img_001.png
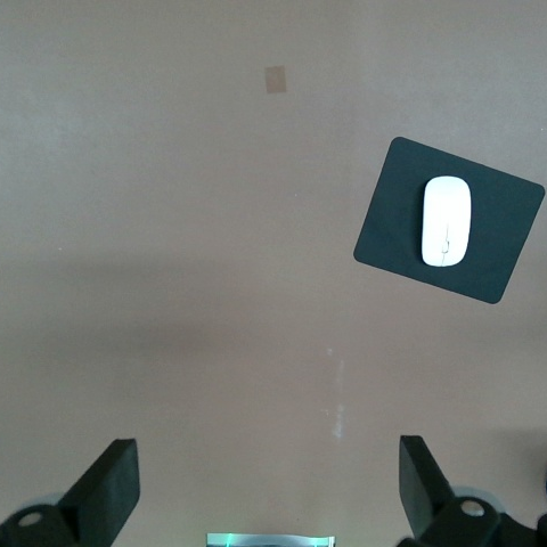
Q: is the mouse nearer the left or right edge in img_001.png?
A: Right
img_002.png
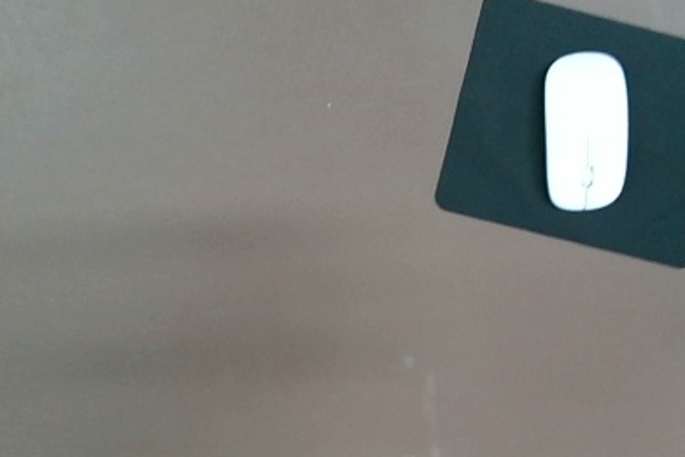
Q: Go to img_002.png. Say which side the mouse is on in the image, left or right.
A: Right
